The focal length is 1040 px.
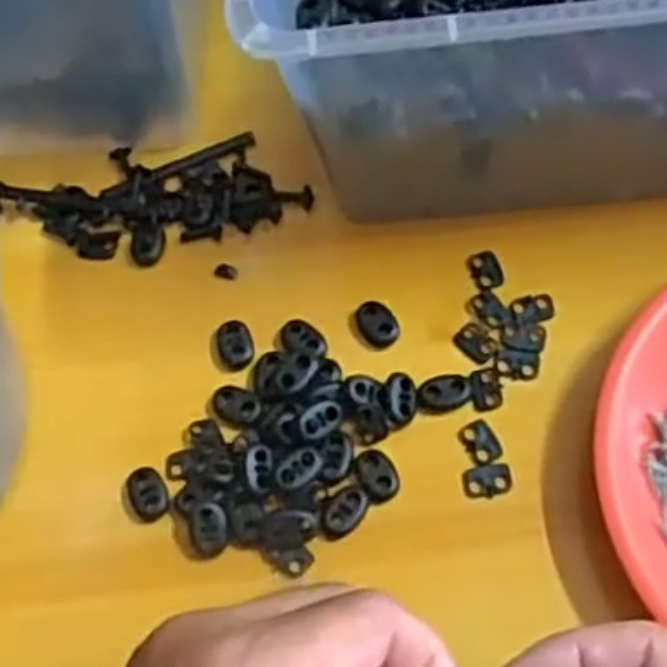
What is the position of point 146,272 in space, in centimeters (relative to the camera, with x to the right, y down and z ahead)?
(-8.3, -2.7, 46.6)

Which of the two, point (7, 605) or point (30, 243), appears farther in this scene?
point (30, 243)

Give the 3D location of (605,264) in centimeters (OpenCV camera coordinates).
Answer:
(11.8, -3.0, 44.6)

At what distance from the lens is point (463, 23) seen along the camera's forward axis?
33.0 cm

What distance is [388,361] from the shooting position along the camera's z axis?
1.423 ft

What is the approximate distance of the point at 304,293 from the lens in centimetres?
45.0

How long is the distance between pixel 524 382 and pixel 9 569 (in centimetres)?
21.7

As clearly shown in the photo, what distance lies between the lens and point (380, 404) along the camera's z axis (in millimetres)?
417

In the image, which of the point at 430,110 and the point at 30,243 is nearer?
the point at 430,110

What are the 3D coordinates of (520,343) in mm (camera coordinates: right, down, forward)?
(78, 4, 431)

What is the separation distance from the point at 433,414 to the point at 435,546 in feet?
0.173

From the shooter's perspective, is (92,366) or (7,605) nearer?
(7,605)

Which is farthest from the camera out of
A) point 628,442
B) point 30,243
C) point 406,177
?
point 30,243

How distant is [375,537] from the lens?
40.2cm

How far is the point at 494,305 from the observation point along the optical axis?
0.440 metres

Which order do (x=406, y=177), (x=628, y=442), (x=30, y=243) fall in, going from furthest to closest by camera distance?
(x=30, y=243) > (x=406, y=177) > (x=628, y=442)

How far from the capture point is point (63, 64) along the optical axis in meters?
0.511

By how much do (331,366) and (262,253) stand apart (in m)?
0.066

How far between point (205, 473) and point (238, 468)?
14mm

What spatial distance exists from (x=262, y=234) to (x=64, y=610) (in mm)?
179

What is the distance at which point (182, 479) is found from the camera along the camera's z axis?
419 mm

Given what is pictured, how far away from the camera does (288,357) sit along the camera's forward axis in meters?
0.434
